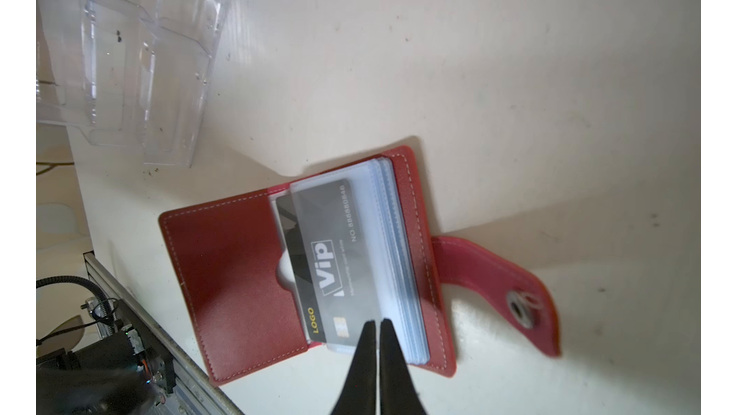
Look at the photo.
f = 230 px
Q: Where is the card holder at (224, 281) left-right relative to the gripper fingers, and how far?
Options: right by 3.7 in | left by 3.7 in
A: left by 3.7 in
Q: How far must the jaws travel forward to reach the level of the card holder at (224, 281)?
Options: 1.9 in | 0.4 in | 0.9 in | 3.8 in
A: 1.9 in
